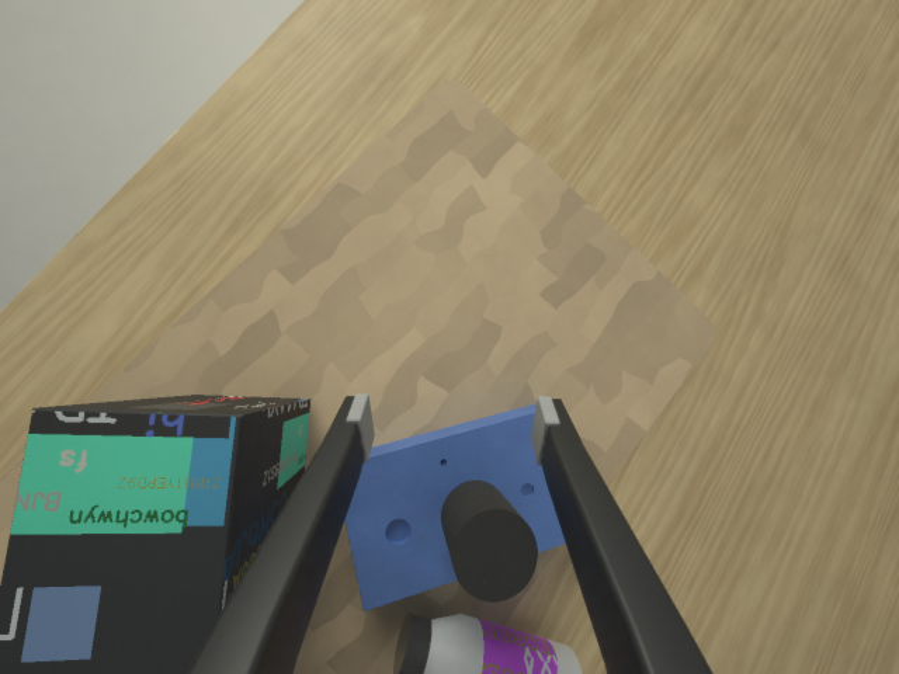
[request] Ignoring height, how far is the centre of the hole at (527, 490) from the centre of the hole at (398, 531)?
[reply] ~81 mm.
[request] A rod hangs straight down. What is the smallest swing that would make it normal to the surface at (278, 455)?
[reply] ~90 degrees.
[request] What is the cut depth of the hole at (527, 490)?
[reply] ~3 mm.
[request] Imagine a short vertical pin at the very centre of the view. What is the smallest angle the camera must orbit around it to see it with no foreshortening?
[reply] ~80 degrees.
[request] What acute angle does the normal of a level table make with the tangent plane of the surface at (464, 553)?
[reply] ~90 degrees.
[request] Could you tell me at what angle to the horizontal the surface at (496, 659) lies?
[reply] ~45 degrees.
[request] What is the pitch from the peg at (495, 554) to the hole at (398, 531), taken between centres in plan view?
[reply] ~46 mm.
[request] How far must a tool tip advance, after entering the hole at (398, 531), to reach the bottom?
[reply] ~5 mm.
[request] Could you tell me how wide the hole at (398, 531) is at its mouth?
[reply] ~15 mm.
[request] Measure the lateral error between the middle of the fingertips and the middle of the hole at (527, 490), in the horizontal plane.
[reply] ~77 mm.
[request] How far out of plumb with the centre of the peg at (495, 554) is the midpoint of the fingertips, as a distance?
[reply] ~70 mm.
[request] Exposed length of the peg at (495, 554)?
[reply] ~48 mm.
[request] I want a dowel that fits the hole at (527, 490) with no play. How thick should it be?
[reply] ~8 mm.
